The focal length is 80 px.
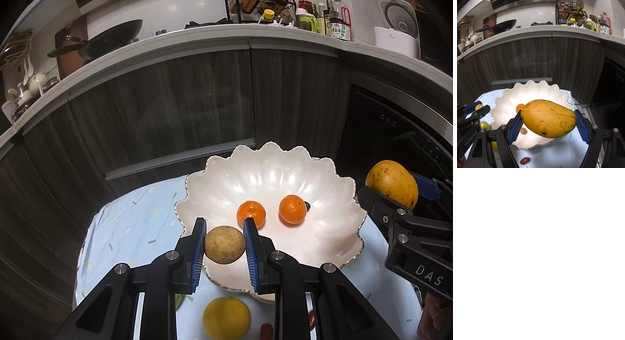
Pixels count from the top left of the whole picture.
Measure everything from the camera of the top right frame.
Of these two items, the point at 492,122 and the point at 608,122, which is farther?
the point at 608,122

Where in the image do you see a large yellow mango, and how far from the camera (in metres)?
(548, 118), 0.082 metres

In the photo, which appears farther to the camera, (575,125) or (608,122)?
(608,122)

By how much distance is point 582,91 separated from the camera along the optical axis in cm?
67.3

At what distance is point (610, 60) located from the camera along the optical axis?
36.7 cm

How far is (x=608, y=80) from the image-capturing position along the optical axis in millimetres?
415

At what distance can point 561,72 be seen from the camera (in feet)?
1.915

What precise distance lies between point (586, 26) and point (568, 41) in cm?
40.6

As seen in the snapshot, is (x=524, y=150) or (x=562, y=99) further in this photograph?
(x=562, y=99)

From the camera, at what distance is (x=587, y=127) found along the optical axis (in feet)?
0.204

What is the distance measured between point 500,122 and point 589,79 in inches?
27.17

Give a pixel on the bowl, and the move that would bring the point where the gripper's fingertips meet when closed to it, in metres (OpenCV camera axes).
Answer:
[506,99], offset (-0.164, 0.020, 0.193)

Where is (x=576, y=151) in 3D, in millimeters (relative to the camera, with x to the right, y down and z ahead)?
(96, 193, 149)

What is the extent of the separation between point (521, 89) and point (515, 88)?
0.101 feet

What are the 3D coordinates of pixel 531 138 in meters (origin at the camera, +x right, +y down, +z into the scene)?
(-0.033, 0.166, 0.204)

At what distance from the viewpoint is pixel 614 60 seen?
0.328m

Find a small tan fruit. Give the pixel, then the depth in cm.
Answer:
[523,130], 21.5 cm

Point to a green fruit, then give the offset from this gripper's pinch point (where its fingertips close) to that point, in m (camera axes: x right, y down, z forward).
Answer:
(484, 125), offset (-0.227, 0.099, 0.085)

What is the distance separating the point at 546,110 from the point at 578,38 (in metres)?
0.535

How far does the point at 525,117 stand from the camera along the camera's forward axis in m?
0.090

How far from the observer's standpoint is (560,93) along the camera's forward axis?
298 millimetres
